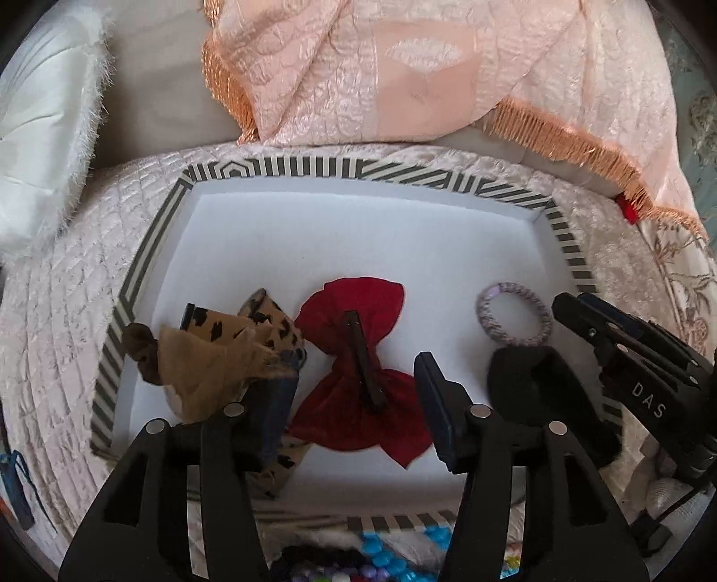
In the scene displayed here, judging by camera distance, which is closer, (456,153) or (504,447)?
(504,447)

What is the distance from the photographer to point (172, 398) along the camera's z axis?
0.083 meters

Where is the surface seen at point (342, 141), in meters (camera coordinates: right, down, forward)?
(-0.014, -0.162, 0.263)

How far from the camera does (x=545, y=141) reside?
9.24 inches

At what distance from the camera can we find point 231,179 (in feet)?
0.662

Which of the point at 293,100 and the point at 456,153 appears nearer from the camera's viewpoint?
the point at 293,100

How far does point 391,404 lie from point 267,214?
0.163m

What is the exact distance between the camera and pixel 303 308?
158 millimetres

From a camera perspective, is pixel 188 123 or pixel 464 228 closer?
pixel 464 228

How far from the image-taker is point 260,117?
0.807 feet

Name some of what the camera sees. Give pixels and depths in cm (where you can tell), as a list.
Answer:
- white tray (340, 233): 19.8 cm
- black scrunchie (529, 381): 10.7 cm
- speckled purple-grey hair tie (515, 319)
- red fabric bow (358, 366): 13.5 cm
- pink fringed throw (403, 72): 19.9 cm
- white fluffy pillow (40, 134)

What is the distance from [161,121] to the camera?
0.259 m

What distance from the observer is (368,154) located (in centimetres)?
26.6

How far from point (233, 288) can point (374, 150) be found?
0.207 meters

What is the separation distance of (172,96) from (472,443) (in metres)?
0.439

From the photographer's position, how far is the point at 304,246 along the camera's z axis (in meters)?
0.191

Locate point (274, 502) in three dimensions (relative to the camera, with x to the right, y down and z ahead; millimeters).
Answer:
(-43, 111, 112)

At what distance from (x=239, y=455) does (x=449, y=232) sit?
0.666ft
